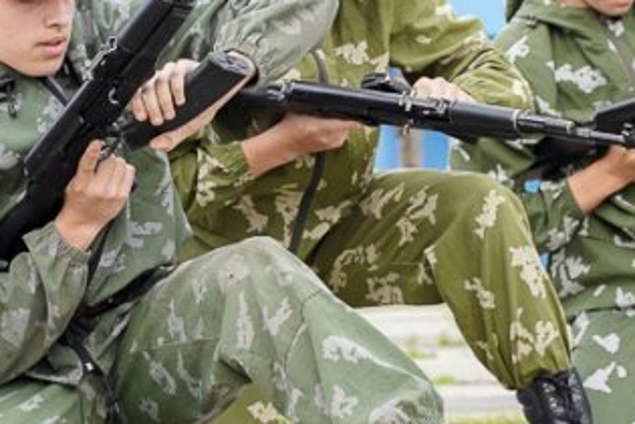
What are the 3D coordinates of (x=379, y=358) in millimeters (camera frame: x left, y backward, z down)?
(-122, -4710, 285)

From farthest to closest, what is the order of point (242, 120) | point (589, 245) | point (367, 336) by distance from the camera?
1. point (589, 245)
2. point (242, 120)
3. point (367, 336)

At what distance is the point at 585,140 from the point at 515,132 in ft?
0.95

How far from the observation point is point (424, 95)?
5742 mm

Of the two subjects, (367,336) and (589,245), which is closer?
(367,336)

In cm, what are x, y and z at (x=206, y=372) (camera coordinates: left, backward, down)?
(24, -517, 34)

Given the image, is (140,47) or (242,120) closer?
(140,47)

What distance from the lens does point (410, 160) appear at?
2664 cm

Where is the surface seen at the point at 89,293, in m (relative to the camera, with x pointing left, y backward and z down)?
(0.50, -5.33, 0.18)

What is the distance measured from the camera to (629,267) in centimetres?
697

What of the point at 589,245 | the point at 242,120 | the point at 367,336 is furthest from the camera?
the point at 589,245

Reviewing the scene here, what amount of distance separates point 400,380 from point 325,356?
0.16m

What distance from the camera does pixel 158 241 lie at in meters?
5.39

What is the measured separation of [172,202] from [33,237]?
0.42 m

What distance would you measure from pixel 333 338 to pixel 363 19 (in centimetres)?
176

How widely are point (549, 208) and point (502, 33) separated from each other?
550mm

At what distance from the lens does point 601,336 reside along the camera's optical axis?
22.8ft

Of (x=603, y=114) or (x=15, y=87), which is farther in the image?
(x=603, y=114)

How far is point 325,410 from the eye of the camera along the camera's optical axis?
4713 millimetres

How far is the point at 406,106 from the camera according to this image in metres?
5.64

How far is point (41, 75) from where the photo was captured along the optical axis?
17.4 feet

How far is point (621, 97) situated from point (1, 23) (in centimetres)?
219

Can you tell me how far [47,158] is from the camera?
506cm
